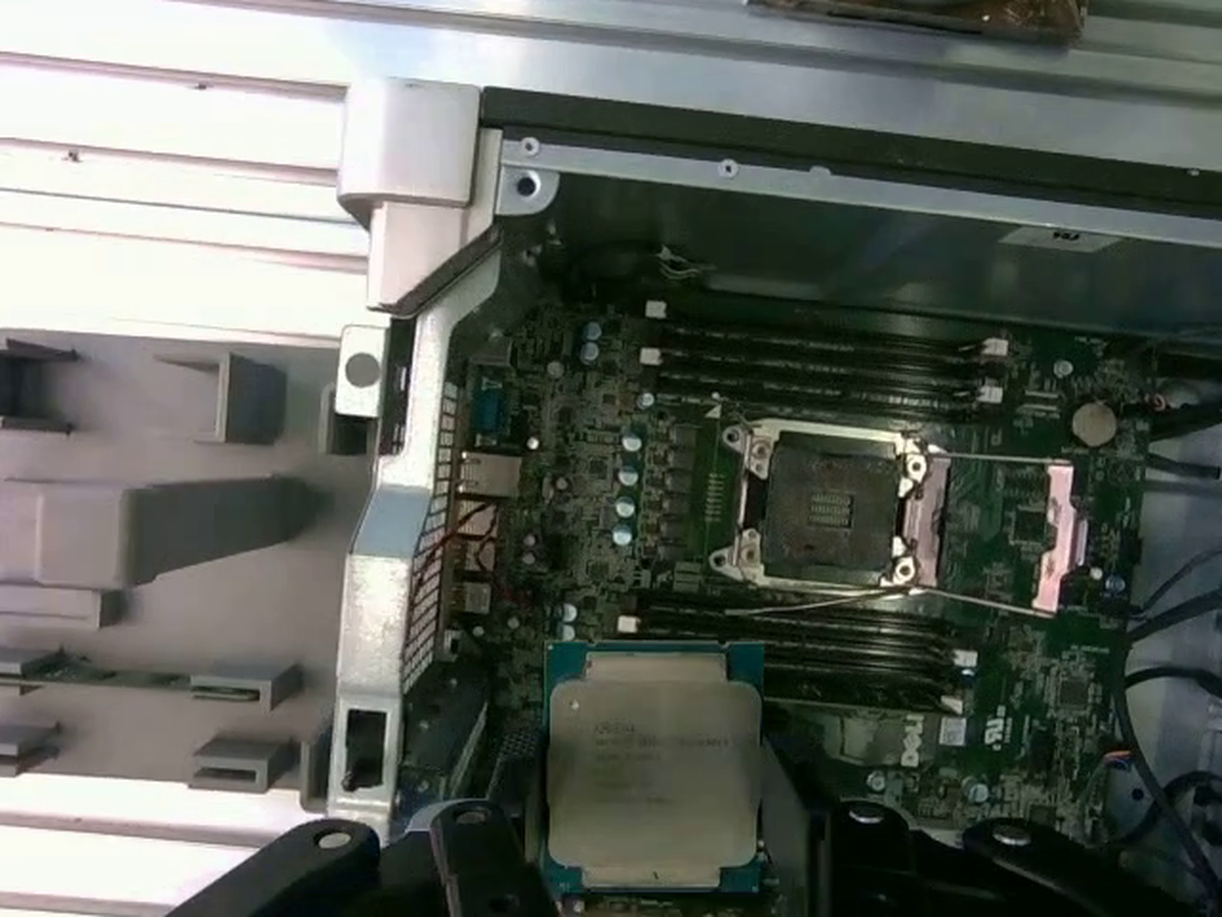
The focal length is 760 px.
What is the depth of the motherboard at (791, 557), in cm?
34.3
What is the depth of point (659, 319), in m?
0.328
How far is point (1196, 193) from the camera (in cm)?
18.9
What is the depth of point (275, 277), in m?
0.356
